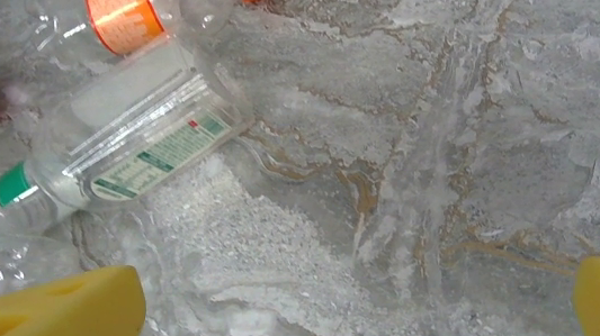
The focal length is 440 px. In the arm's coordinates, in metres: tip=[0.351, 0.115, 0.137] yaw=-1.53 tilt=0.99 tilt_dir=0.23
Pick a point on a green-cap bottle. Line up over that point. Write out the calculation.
Green-cap bottle: pixel (133, 134)
Going straight down, the gripper lands at: (431, 326)
Gap right in the picture ~ -0.133 m
Gap up in the picture ~ 0.086 m
Picture right, in the arm's axes = (cos(yaw), sin(yaw)) = (cos(-1.53), sin(-1.53)) = (0.041, -0.999)
Picture up, in the arm's axes = (-sin(yaw), cos(yaw)) = (0.999, 0.041)
Move = gap right * picture right + gap up * picture up = -0.133 * (0.041, -0.999) + 0.086 * (0.999, 0.041) = (0.080, 0.136) m
Target = tip + move = (0.351, 0.115) + (0.080, 0.136) = (0.431, 0.251) m
Distance to move = sqrt(0.080**2 + 0.136**2) = 0.158 m
Already lined up (within 0.02 m)? 0.158 >= 0.02, so no
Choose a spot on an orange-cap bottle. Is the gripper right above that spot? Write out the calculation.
Orange-cap bottle: pixel (140, 5)
Going straight down, the gripper lands at: (431, 326)
Gap right in the picture ~ -0.158 m
Gap up in the picture ~ 0.185 m
Picture right, in the arm's axes = (cos(yaw), sin(yaw)) = (cos(-1.53), sin(-1.53)) = (0.041, -0.999)
Picture up, in the arm's axes = (-sin(yaw), cos(yaw)) = (0.999, 0.041)
Move = gap right * picture right + gap up * picture up = -0.158 * (0.041, -0.999) + 0.185 * (0.999, 0.041) = (0.178, 0.165) m
Target = tip + move = (0.351, 0.115) + (0.178, 0.165) = (0.529, 0.280) m
Distance to move = sqrt(0.178**2 + 0.165**2) = 0.243 m
Lined up (within 0.02 m)? 0.243 >= 0.02, so no
